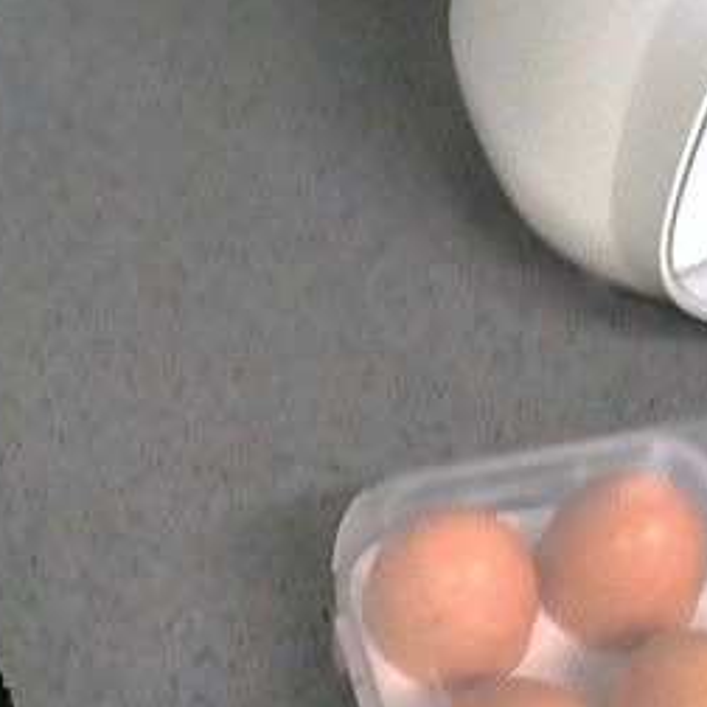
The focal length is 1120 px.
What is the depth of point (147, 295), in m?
0.39
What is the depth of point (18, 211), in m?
0.41
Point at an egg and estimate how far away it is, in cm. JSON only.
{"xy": [627, 548], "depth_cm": 26.4}
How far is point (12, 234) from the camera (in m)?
0.40
